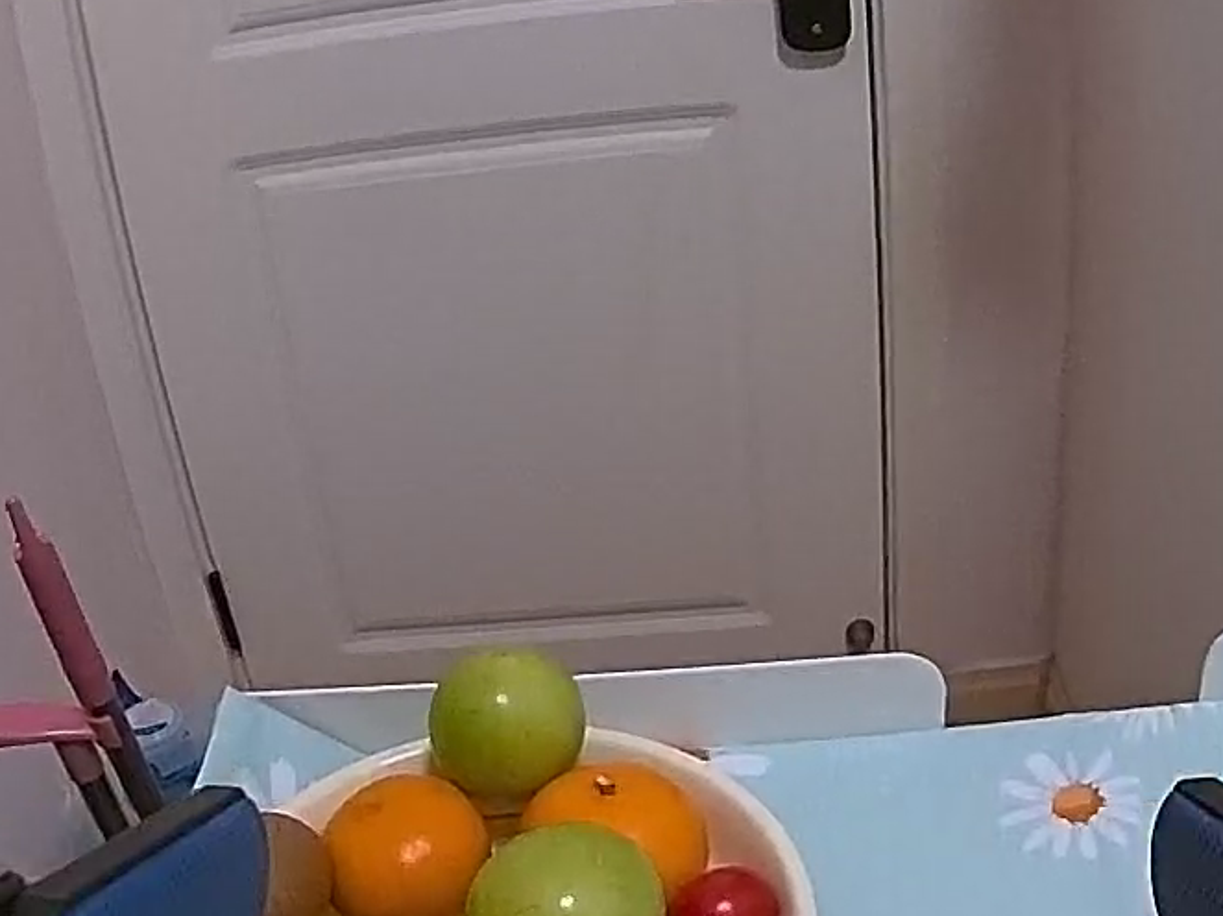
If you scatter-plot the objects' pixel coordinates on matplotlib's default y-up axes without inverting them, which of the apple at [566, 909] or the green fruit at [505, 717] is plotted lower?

the green fruit

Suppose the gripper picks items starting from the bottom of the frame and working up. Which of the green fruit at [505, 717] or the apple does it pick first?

the apple

